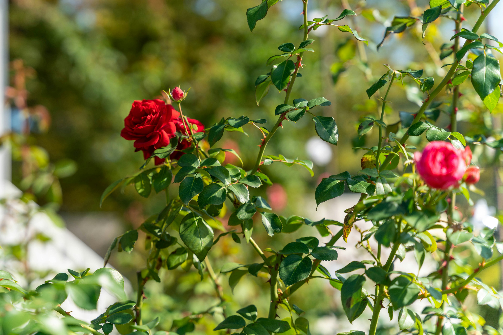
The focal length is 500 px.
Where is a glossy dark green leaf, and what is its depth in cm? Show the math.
Position in the image: (196, 235)
Endpoints: (187, 214), (205, 257)
Apparent size = √((205 - 187)² + (257 - 214)²) = 47 px
Actual size ≈ 5.8 cm
Depth = focal length · actual size / apparent size = 500 · 5.8 / 47 = 61.7 cm
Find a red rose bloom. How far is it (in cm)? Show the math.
Position in the image: (150, 126)
Endpoints: (143, 157), (161, 100)
Apparent size = √((161 - 143)² + (157 - 100)²) = 60 px
Actual size ≈ 8.3 cm
Depth = focal length · actual size / apparent size = 500 · 8.3 / 60 = 69.2 cm
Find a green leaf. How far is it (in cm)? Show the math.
Position in the image: (353, 297)
Endpoints: (351, 322), (354, 275)
Apparent size = √((354 - 351)² + (322 - 275)²) = 47 px
Actual size ≈ 5.3 cm
Depth = focal length · actual size / apparent size = 500 · 5.3 / 47 = 56.4 cm
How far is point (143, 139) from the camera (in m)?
0.676
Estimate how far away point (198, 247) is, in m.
0.607
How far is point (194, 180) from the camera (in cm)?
61.6
